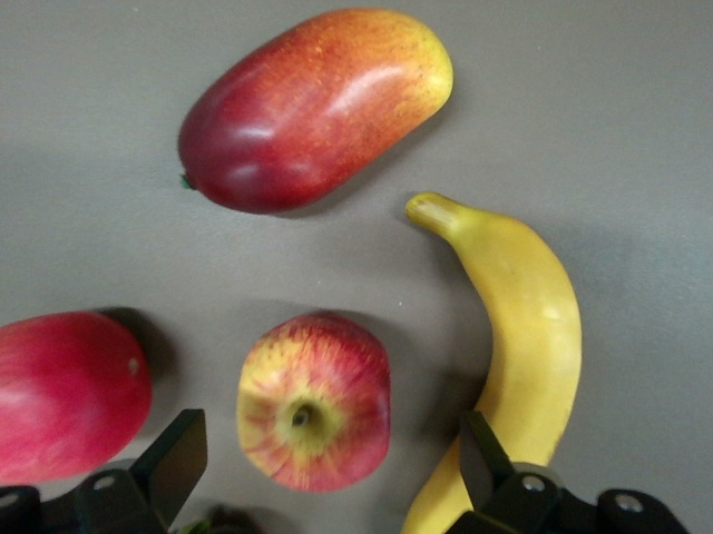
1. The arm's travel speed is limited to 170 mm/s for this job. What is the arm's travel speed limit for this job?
The arm's travel speed limit is 170 mm/s.
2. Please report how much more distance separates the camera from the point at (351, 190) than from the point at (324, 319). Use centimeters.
3.0
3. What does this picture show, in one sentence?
It shows a few colourful fruits on a grey surface, with the black fingers of a gripper at the bottom edge.
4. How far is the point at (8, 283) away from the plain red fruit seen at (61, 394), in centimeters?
10.3
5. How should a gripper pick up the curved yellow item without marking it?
Gently, around its middle
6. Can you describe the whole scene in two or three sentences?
Several pieces of fruit or fruit look-alikes rest on a plain grey surface, including a red-and-yellow mango-like one at the top, a banana on the right and an apple near the centre. A reddish-pink rounded fruit is partly cut off at the left edge. Black gripper fingers reach in from the bottom of the picture.
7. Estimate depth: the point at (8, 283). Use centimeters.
23.3
